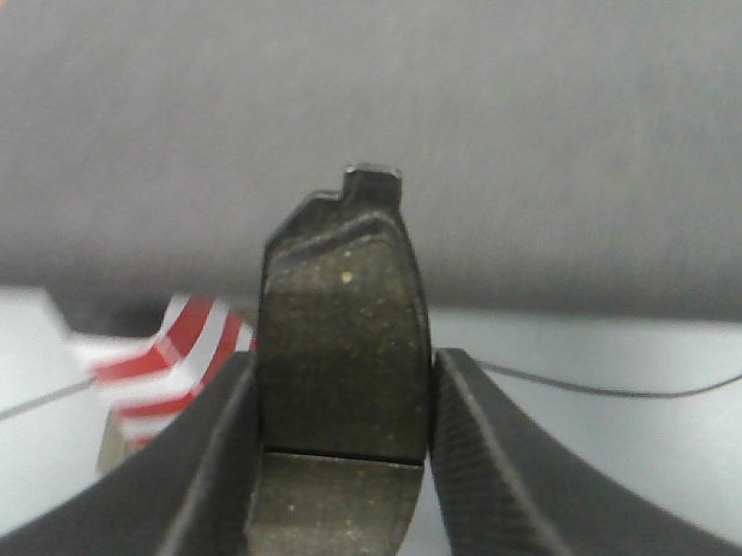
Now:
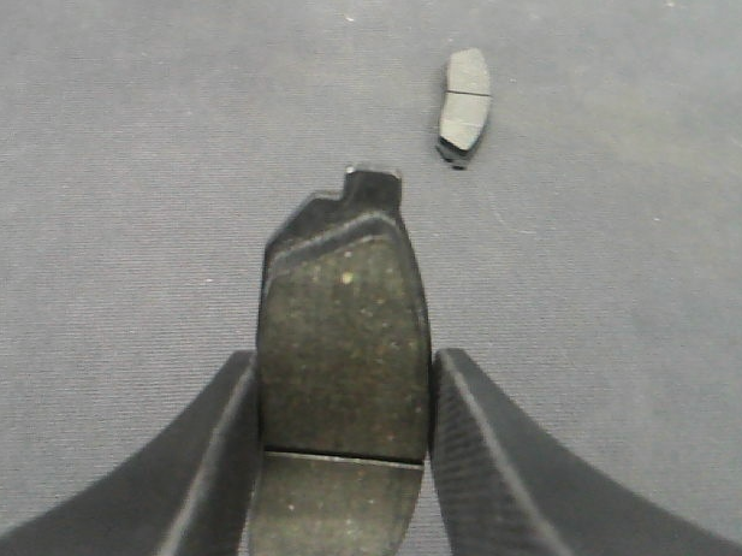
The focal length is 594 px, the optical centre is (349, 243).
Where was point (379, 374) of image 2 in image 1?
moved
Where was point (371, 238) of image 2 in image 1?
moved
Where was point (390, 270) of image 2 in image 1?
moved
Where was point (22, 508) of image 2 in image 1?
[159, 188]
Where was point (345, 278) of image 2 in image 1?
moved
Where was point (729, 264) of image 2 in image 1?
[713, 64]
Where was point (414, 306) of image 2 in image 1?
moved
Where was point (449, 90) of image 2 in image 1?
out of view
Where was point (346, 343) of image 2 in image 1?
moved
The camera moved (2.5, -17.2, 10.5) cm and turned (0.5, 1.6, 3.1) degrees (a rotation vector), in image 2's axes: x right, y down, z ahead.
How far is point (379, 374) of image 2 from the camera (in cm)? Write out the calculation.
Match in image 1: it moved, so can't triangulate
Estimated depth ≈ 11.8 cm
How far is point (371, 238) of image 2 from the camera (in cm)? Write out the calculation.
Match in image 1: it moved, so can't triangulate
Estimated depth ≈ 11.6 cm
